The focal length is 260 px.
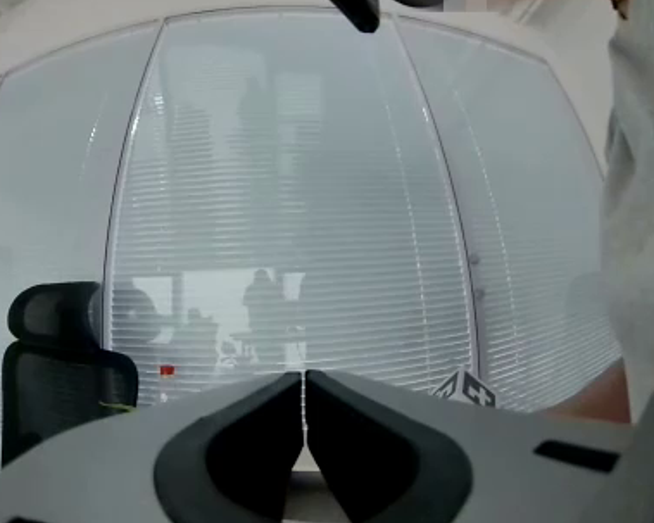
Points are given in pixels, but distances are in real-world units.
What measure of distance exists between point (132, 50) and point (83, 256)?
92.2 cm

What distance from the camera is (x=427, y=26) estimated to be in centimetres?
101.0

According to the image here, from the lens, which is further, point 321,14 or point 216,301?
point 321,14

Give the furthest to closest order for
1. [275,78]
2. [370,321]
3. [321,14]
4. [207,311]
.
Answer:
[321,14] > [275,78] > [370,321] > [207,311]

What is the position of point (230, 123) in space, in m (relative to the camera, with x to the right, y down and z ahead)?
(-0.314, -0.458, 0.759)

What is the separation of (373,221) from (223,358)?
577 mm

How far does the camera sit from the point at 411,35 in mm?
975

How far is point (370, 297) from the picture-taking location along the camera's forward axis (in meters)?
0.73

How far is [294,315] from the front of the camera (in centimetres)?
69.2

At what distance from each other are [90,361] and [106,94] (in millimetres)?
982

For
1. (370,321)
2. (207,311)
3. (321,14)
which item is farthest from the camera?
(321,14)

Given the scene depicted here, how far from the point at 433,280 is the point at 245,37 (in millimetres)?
1188

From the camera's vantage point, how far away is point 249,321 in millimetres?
670

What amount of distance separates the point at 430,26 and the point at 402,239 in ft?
3.91

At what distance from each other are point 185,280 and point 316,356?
0.42 meters

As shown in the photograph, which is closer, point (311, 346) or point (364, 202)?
point (311, 346)

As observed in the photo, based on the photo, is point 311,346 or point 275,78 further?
point 275,78

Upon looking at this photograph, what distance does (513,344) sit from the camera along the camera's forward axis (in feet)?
2.54

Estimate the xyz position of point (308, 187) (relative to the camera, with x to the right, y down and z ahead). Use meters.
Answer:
(-0.055, -0.223, 0.760)

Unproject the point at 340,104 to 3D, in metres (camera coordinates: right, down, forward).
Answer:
(0.056, -0.554, 0.834)

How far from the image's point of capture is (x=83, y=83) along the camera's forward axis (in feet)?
2.27

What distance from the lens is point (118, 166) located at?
670mm

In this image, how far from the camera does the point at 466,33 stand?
104.9cm
